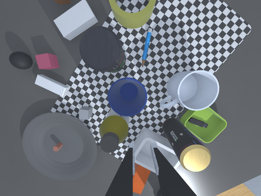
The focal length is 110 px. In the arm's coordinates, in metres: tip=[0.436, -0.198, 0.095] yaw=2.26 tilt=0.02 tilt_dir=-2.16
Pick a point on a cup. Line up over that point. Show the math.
Cup: at (127, 96)
Spot straight below the gripper: (136, 104)
Offset right in the image: about -0.026 m
Offset up in the image: about 0.022 m
Image right, in the arm's axes = (cos(yaw), sin(yaw)) = (cos(2.26), sin(2.26)) = (-0.636, 0.772)
Image up, in the arm's axes = (-sin(yaw), cos(yaw)) = (-0.772, -0.636)
Move = offset right * image right + offset up * image up = -0.026 * (-0.636, 0.772) + 0.022 * (-0.772, -0.636) = (0.000, -0.034) m
New position = tip + move = (0.436, -0.198) + (0.000, -0.034) = (0.436, -0.232) m
Length of the move = sqrt(0.000^2 + (-0.034)^2) = 0.034 m
Lined up already (within 0.02 m)? 0.034 >= 0.02, so no
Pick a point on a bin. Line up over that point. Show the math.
Bin: at (145, 152)
Spot straight below the gripper: (136, 104)
Offset right in the image: about 0.026 m
Offset up in the image: about -0.146 m
Image right, in the arm's axes = (cos(yaw), sin(yaw)) = (cos(2.26), sin(2.26)) = (-0.636, 0.772)
Image up, in the arm's axes = (-sin(yaw), cos(yaw)) = (-0.772, -0.636)
Move = offset right * image right + offset up * image up = 0.026 * (-0.636, 0.772) + (-0.146) * (-0.772, -0.636) = (0.096, 0.113) m
New position = tip + move = (0.436, -0.198) + (0.096, 0.113) = (0.532, -0.085) m
Length of the move = sqrt(0.096^2 + 0.113^2) = 0.148 m
Lined up already (within 0.02 m)? 0.148 >= 0.02, so no
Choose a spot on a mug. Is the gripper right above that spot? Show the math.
Mug: at (192, 90)
Spot straight below the gripper: (136, 104)
Offset right in the image: about 0.144 m
Offset up in the image: about 0.038 m
Image right, in the arm's axes = (cos(yaw), sin(yaw)) = (cos(2.26), sin(2.26)) = (-0.636, 0.772)
Image up, in the arm's axes = (-sin(yaw), cos(yaw)) = (-0.772, -0.636)
Move = offset right * image right + offset up * image up = 0.144 * (-0.636, 0.772) + 0.038 * (-0.772, -0.636) = (-0.121, 0.087) m
New position = tip + move = (0.436, -0.198) + (-0.121, 0.087) = (0.315, -0.111) m
Length of the move = sqrt((-0.121)^2 + 0.087^2) = 0.149 m
Lined up (within 0.02 m)? 0.149 >= 0.02, so no
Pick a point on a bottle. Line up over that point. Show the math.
Bottle: at (113, 131)
Spot straight below the gripper: (136, 104)
Offset right in the image: about -0.044 m
Offset up in the image: about -0.016 m
Image right, in the arm's axes = (cos(yaw), sin(yaw)) = (cos(2.26), sin(2.26)) = (-0.636, 0.772)
Image up, in the arm's axes = (-sin(yaw), cos(yaw)) = (-0.772, -0.636)
Move = offset right * image right + offset up * image up = -0.044 * (-0.636, 0.772) + (-0.016) * (-0.772, -0.636) = (0.040, -0.024) m
New position = tip + move = (0.436, -0.198) + (0.040, -0.024) = (0.476, -0.222) m
Length of the move = sqrt(0.040^2 + (-0.024)^2) = 0.047 m
Lined up already (within 0.02 m)? 0.047 >= 0.02, so no
